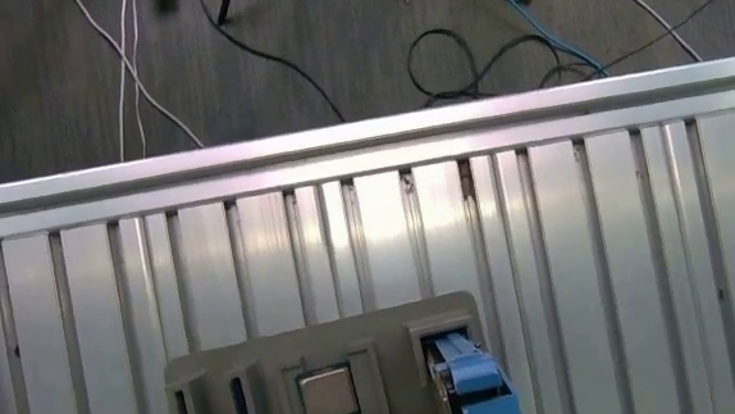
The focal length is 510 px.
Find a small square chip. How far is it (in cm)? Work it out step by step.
Pixel: (327, 397)
Endpoints: (303, 402), (354, 389)
Apparent size = √((354 − 303)² + (402 − 389)²) = 53 px
Actual size ≈ 3.3 cm
Distance = focal length × actual size ÷ apparent size = 510 × 3.3 ÷ 53 = 31.8 cm
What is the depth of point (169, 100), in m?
1.18
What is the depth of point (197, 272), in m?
0.34
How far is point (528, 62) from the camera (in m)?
1.20
